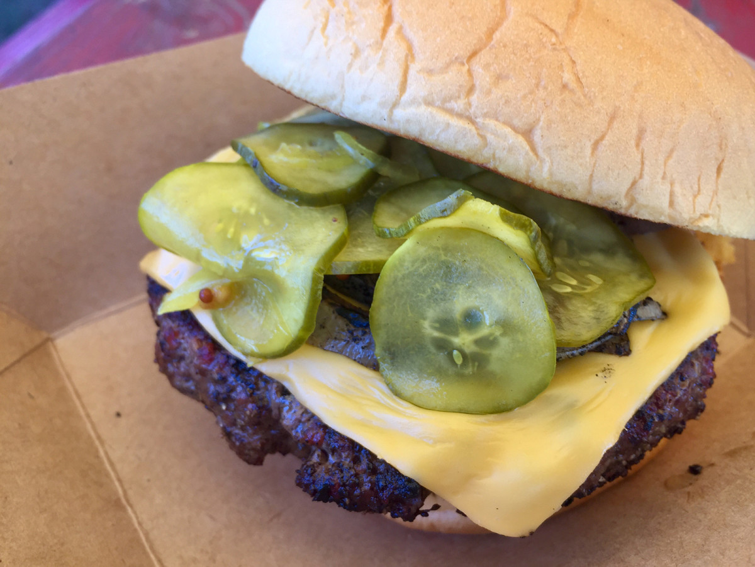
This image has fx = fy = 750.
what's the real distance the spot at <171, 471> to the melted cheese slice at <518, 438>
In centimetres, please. 8.3
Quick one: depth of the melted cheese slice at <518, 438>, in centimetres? 13.6
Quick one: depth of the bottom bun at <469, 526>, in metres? 0.157
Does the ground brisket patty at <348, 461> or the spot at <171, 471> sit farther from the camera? spot at <171, 471>
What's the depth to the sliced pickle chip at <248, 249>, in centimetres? 14.2
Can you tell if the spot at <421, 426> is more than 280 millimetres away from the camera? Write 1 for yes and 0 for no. 0
